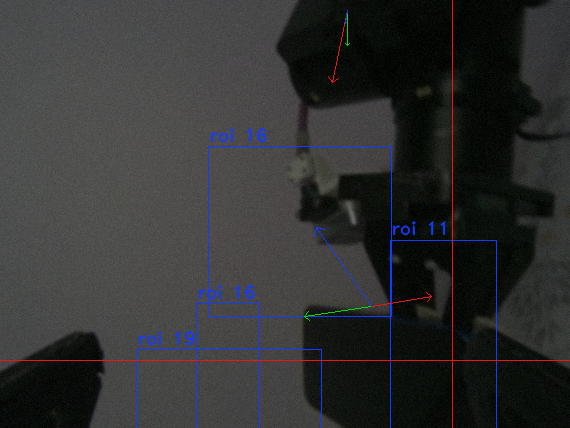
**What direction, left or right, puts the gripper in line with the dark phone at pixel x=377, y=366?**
right

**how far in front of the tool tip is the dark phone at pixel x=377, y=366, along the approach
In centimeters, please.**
8.1

